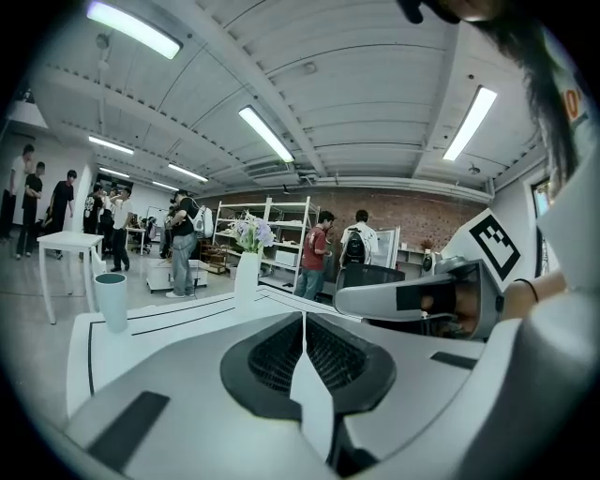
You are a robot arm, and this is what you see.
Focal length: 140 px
- Need depth of pixel (407, 246) from the camera. Give it in centimeters.
- Approximately 238 cm.
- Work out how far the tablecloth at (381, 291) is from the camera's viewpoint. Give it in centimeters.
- I don't see any tablecloth in this image.
- I need to know which of pixel (429, 219) and pixel (406, 140) is farther from the camera.
- Pixel (429, 219).
